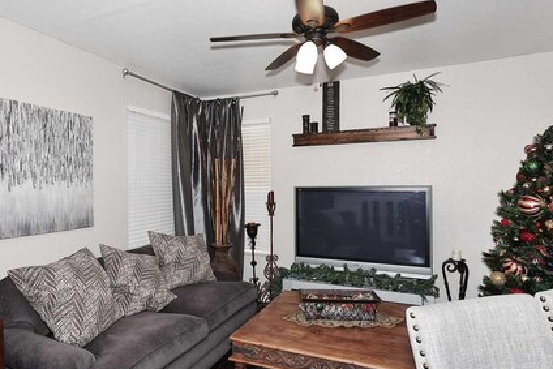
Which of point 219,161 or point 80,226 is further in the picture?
point 219,161

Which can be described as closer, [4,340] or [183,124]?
[4,340]

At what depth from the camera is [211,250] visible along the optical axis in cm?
451

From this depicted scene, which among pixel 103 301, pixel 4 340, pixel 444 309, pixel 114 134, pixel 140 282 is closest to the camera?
pixel 444 309

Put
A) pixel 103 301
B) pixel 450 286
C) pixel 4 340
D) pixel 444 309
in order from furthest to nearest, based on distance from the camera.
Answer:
pixel 450 286 → pixel 103 301 → pixel 4 340 → pixel 444 309

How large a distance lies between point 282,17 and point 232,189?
241 cm

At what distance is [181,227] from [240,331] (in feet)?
7.10

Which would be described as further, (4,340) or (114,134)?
(114,134)

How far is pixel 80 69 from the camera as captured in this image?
3.10 meters

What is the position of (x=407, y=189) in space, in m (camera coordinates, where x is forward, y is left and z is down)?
(3.98, -1.24, 0.05)

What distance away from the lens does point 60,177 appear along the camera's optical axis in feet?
9.38

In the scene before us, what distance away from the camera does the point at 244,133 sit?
490 centimetres

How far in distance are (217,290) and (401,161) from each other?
7.80ft

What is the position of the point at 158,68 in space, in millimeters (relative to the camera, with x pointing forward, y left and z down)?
(3701, 1182, -1151)

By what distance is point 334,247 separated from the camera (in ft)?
13.9

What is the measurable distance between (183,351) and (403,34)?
2.87 meters

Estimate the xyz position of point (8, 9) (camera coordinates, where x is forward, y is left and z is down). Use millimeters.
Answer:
(2326, 1769, -1155)

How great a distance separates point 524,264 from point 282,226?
7.60 feet

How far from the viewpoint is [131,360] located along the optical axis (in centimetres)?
198

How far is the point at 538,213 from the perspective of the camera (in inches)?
133

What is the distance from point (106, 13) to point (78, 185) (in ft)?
4.58

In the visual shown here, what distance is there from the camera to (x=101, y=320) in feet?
7.49

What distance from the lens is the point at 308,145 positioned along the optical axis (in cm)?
457
